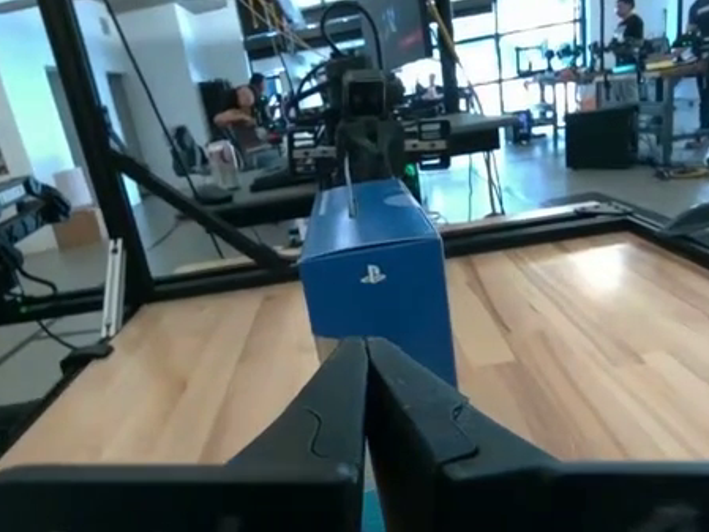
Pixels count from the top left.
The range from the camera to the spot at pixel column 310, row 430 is 0.07m.
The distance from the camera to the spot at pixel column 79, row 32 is 0.65m.
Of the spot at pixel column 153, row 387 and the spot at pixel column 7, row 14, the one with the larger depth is the spot at pixel column 7, row 14.
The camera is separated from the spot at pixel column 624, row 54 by 4.21m.
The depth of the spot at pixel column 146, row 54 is 4.57m.
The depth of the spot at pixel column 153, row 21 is 4.53m.
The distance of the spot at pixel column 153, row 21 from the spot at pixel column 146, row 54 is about 0.30m.
